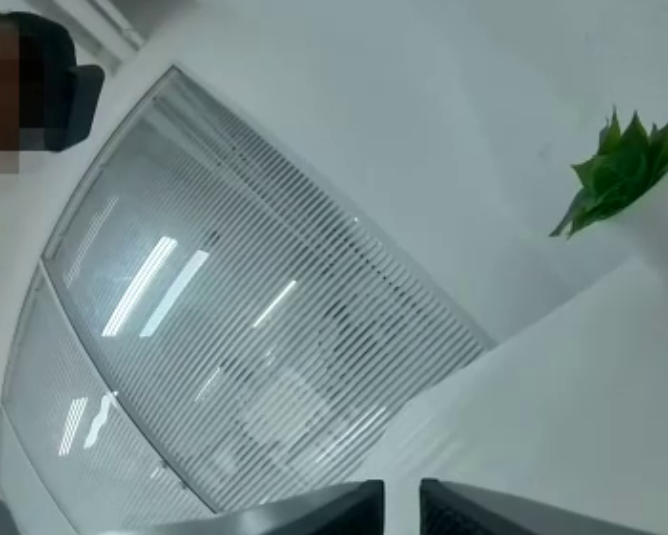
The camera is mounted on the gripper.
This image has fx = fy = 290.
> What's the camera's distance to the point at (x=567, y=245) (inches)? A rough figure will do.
22 inches
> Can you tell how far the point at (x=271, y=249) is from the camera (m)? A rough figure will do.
0.96 meters
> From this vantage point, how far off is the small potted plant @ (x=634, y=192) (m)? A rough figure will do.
0.17 meters
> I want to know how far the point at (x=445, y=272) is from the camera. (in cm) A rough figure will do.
78 centimeters
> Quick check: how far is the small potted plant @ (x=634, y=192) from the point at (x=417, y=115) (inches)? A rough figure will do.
25 inches
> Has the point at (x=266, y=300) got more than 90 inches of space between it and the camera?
No
